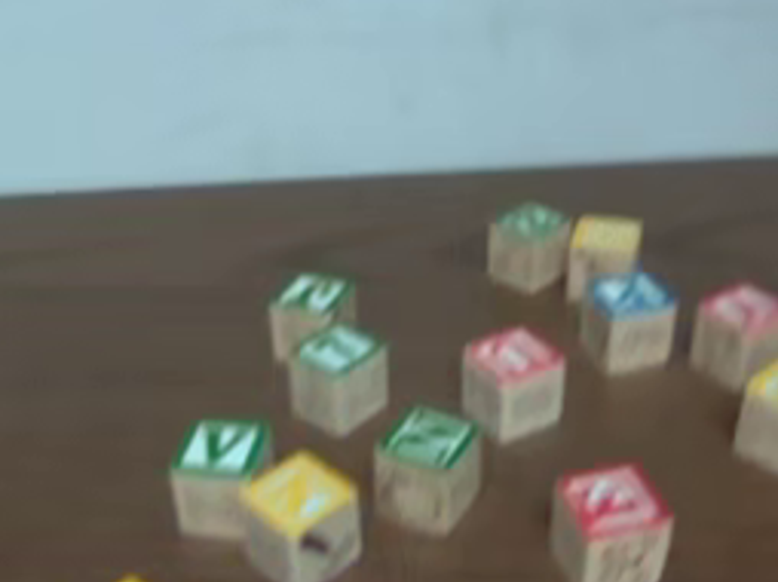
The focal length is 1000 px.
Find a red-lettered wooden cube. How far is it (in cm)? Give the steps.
Position in the image: (611, 516)
Edges: (551, 545), (672, 521)
Size in pixels = √((672 - 551)² + (545 - 521)²) = 123 px
Physical size ≈ 4.2 cm
Depth = focal length · physical size / size in pixels = 1000 · 4.2 / 123 = 34.1 cm
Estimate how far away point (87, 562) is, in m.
0.357
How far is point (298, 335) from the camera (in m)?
0.443
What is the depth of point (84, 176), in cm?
62.2
